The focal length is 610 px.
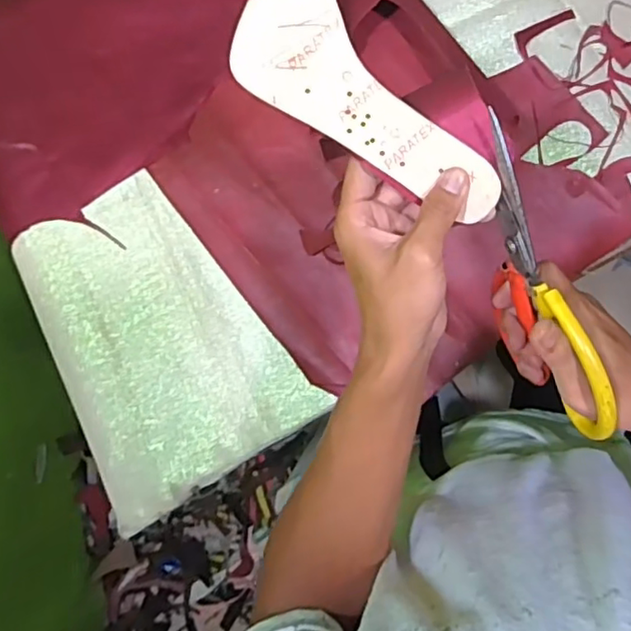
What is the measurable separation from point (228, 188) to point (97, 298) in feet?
0.590

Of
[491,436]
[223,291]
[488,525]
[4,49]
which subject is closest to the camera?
[488,525]

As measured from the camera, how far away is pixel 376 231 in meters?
0.347

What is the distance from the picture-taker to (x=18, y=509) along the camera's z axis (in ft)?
4.003

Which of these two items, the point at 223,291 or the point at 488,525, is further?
the point at 223,291

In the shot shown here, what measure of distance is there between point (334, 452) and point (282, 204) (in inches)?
14.66

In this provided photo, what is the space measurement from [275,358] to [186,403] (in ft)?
0.334

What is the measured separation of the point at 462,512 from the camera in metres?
0.419

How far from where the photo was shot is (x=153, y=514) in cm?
71.0

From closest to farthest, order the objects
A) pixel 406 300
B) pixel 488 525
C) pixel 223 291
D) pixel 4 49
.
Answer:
pixel 406 300, pixel 488 525, pixel 223 291, pixel 4 49

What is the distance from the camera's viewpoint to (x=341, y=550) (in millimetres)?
415

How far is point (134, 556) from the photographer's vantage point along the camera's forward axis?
1464 millimetres

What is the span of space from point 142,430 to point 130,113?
1.177ft

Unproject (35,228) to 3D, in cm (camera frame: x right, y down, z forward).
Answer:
(-29.7, -10.6, 74.4)

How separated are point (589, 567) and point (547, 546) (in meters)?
0.031

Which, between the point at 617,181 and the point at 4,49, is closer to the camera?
the point at 617,181

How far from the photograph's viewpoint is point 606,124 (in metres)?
0.625

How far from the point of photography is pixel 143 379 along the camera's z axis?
28.17 inches

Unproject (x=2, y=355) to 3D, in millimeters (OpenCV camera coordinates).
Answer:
(-509, 49, 1199)

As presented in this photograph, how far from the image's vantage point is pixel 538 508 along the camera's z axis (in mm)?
389

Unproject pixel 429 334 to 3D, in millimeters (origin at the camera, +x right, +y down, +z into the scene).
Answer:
(69, 9, 355)

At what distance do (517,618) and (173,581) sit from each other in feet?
4.261
